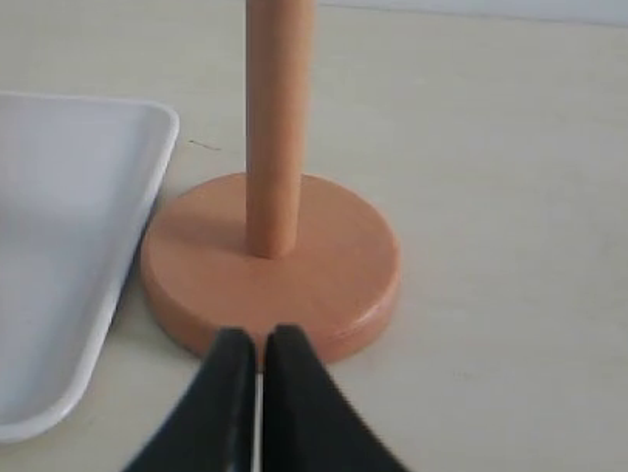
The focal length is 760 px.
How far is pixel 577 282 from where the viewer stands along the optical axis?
15.62 inches

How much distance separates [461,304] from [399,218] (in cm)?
7.0

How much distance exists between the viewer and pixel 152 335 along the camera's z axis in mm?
356

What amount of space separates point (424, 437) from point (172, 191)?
0.210m

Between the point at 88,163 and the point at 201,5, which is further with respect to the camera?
the point at 201,5

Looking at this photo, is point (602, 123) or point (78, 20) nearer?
point (602, 123)

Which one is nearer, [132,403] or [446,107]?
[132,403]

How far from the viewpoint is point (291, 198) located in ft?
1.159

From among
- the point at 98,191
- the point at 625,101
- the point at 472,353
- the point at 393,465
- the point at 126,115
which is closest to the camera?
the point at 393,465

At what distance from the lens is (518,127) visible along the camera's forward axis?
20.32 inches

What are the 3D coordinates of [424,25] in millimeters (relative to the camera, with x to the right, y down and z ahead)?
(94, -179, 644)

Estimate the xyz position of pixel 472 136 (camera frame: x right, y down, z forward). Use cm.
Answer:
(10.4, -6.5, 50.5)

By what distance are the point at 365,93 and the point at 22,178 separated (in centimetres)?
24.4

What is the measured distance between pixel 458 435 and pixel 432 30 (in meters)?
0.406

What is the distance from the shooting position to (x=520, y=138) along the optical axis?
506mm

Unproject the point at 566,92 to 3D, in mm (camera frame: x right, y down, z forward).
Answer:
(182, -104, 559)

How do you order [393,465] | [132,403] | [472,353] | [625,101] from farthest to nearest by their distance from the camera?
1. [625,101]
2. [472,353]
3. [132,403]
4. [393,465]

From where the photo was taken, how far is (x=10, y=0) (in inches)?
26.13

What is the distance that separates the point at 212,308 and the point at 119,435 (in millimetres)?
66

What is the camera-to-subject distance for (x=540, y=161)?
0.485 m

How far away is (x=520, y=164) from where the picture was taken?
0.481 m

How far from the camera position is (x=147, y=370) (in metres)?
0.339

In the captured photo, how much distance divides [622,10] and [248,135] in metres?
0.431
